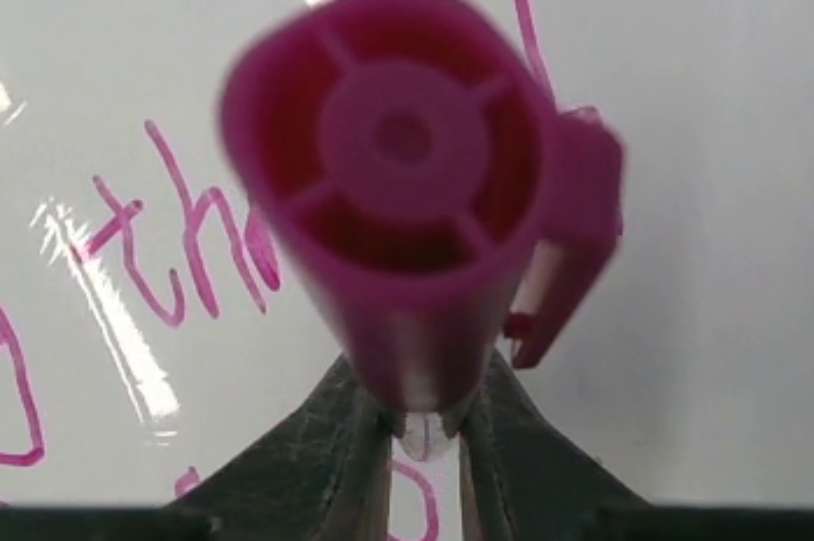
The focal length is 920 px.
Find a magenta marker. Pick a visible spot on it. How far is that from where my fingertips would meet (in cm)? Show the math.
Where the fingertips would meet: pixel (424, 363), depth ≈ 14.9 cm
Magenta marker: pixel (404, 185), depth ≈ 6.1 cm
Ahead = object depth − fingertip depth = 6.1 − 14.9 = -8.8 cm
Right of the fingertips ≈ 0.0 cm
Down from the fingertips ≈ -2.2 cm
Distance = √(ahead² + right² + down²) = √((-8.8)² + 0.0² + (-2.2)²) = 9.1 cm
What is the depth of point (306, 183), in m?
0.062
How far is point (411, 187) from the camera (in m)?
0.061
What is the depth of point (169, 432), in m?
0.213
